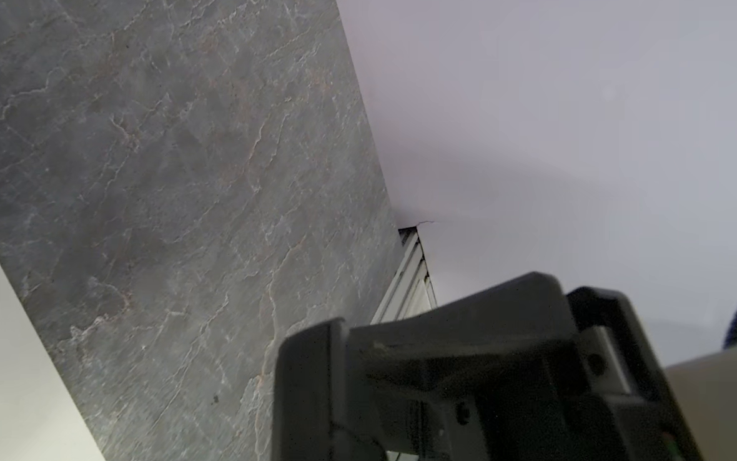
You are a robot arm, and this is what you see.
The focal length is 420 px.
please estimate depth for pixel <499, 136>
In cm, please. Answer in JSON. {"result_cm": 59.4}
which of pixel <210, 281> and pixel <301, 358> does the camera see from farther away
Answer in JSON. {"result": "pixel <210, 281>"}
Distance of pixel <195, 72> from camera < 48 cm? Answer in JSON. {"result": true}
